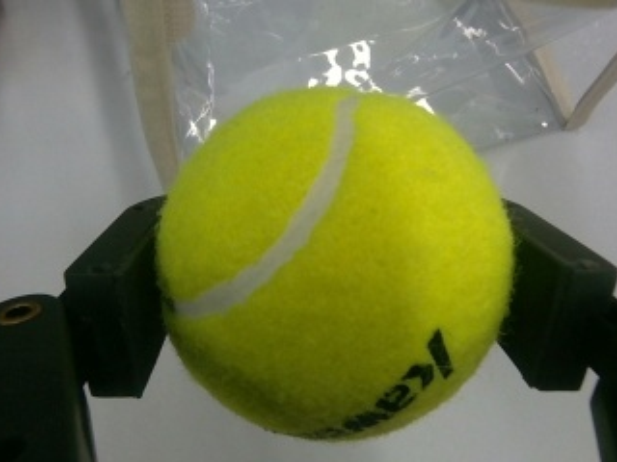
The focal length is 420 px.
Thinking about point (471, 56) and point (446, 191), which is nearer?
point (446, 191)

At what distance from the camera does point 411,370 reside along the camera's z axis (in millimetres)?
66

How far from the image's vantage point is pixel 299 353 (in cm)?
6.5

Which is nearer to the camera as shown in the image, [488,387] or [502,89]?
[488,387]

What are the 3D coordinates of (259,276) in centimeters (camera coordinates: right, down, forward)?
(-0.8, 0.7, 6.5)

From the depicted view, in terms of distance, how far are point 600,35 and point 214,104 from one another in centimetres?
24.7

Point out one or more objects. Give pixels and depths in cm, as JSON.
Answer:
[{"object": "tennis ball", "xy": [332, 260], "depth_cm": 6.4}]

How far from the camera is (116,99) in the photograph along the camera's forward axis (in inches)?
10.96

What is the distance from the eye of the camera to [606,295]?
0.247ft

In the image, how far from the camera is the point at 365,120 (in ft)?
0.23

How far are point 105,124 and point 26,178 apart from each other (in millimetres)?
64

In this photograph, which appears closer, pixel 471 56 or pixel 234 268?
pixel 234 268

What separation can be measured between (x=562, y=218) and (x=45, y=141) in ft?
1.08

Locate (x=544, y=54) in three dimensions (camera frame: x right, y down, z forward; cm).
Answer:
(14.7, -11.0, 26.7)

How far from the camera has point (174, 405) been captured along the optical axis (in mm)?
234

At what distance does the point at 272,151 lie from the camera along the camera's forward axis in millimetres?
70

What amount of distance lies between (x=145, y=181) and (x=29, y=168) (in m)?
0.08

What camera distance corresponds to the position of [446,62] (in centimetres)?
27.0
